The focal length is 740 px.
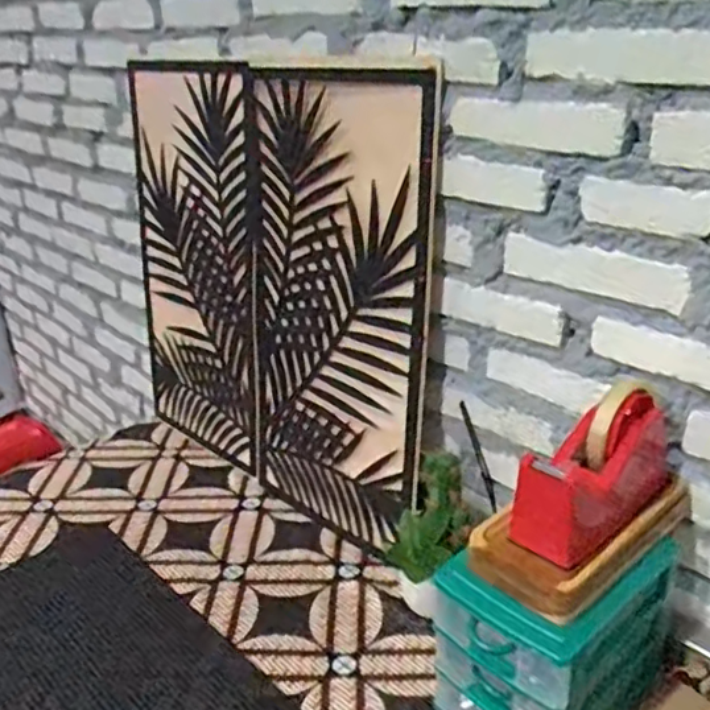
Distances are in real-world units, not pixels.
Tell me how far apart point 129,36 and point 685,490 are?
3.096ft

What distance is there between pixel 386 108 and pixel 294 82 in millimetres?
150

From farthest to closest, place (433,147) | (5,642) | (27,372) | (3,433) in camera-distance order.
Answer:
(27,372)
(3,433)
(5,642)
(433,147)

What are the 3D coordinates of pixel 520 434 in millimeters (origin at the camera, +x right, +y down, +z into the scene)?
(178, 86, 793)

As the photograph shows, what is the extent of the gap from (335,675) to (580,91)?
61.9 centimetres

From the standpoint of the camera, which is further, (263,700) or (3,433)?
(3,433)

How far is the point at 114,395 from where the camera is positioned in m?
1.539

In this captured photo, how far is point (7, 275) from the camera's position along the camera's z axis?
5.996ft

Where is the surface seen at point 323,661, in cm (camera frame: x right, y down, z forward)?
(-3.3, 33.1, 79.5)

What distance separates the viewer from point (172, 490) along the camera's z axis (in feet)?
3.573

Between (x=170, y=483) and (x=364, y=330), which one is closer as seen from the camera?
(x=364, y=330)

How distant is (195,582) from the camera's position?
2.995 ft

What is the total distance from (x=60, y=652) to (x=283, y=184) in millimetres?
595

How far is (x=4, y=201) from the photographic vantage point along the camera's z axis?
1993mm

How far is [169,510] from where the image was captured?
1.052 meters

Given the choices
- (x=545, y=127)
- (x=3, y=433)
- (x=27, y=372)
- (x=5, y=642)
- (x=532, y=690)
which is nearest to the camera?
(x=532, y=690)

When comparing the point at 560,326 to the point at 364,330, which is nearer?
the point at 560,326

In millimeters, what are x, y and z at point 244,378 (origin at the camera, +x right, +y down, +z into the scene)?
(-160, 34, 1068)

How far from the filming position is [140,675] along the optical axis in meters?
0.789

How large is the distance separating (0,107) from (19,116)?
0.183ft

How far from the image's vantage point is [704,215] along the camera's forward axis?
0.586m

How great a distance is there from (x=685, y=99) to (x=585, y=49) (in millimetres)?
94

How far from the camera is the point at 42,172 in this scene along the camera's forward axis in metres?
1.553
